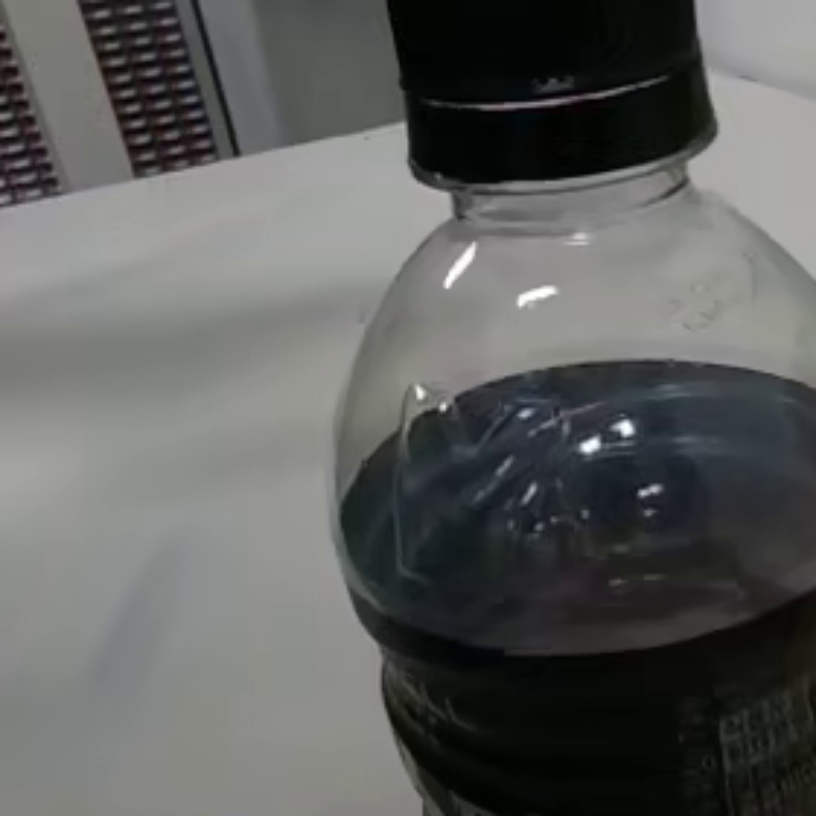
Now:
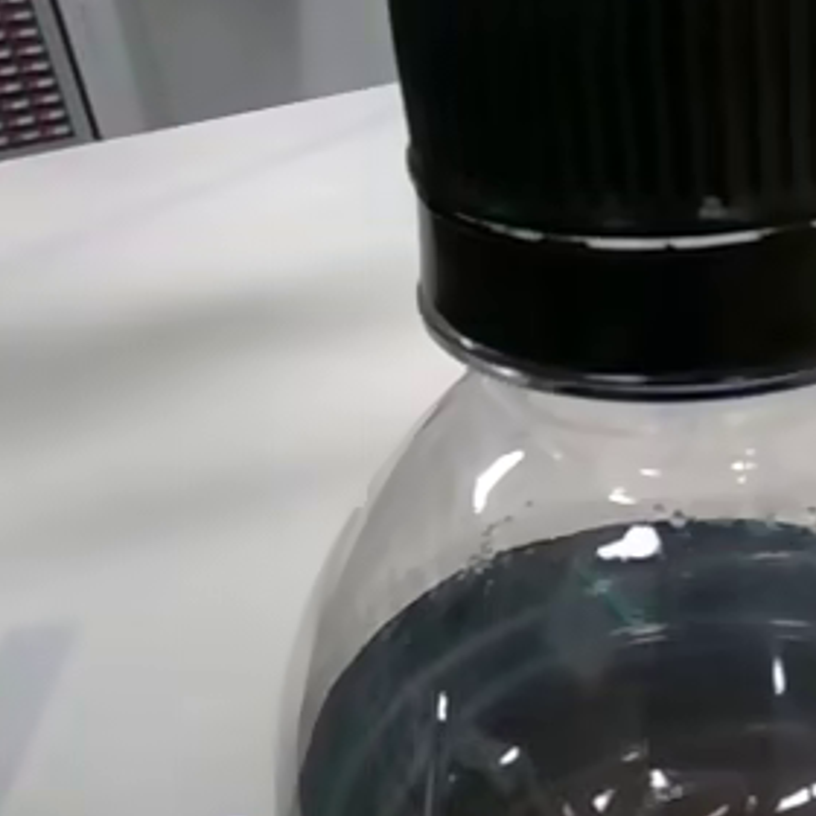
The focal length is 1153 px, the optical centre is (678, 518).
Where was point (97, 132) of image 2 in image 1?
[237, 151]
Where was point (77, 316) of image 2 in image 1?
[211, 299]
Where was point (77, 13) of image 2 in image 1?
[224, 49]
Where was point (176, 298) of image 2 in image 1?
[295, 285]
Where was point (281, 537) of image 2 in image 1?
hidden
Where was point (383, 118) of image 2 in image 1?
hidden
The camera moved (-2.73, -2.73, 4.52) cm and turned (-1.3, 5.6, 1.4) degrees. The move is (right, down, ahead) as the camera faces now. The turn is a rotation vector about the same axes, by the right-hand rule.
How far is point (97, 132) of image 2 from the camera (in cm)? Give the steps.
Same point in image 1: (237, 151)
Lens distortion: too large to triangulate
Depth ≈ 284.2 cm
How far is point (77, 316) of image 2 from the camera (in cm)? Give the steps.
Same point in image 1: (211, 299)
Lens distortion: too large to triangulate
Depth ≈ 47.8 cm
